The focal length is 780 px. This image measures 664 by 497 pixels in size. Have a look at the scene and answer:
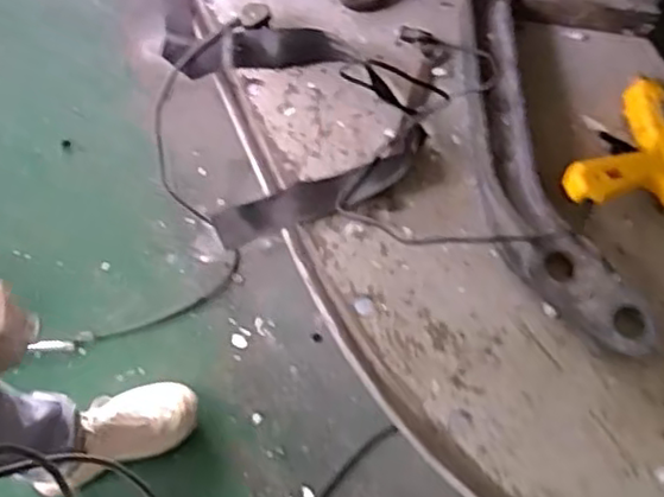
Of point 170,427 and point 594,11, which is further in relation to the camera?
point 170,427

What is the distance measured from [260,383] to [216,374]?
75 millimetres

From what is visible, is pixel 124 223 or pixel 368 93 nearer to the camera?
pixel 368 93

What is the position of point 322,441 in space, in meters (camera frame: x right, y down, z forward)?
(-0.018, 0.313, 1.279)

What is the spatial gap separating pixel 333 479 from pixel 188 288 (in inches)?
16.11

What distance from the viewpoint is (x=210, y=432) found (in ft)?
4.153

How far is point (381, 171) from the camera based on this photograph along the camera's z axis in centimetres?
87.5

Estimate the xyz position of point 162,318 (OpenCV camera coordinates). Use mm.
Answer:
(-298, 122, 1349)

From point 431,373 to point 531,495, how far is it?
0.141 metres

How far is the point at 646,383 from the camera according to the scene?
2.611 feet

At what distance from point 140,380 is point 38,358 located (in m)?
0.174

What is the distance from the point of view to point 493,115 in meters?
0.890

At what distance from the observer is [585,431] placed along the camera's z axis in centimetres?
77.9

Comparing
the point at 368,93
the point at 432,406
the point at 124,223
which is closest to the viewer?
the point at 432,406

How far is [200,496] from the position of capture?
122.7 centimetres

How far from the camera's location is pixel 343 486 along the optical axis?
1.254m

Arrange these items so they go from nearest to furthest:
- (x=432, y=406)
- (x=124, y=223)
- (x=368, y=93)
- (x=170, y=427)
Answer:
1. (x=432, y=406)
2. (x=368, y=93)
3. (x=170, y=427)
4. (x=124, y=223)

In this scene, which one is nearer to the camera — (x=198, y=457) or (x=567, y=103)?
(x=567, y=103)

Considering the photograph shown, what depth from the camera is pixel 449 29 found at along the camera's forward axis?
96.1 cm

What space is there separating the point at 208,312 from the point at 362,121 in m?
0.587

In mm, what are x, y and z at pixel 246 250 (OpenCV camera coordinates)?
(-157, 3, 1409)

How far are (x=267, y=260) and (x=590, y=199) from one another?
0.709 meters

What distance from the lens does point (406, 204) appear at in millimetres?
859
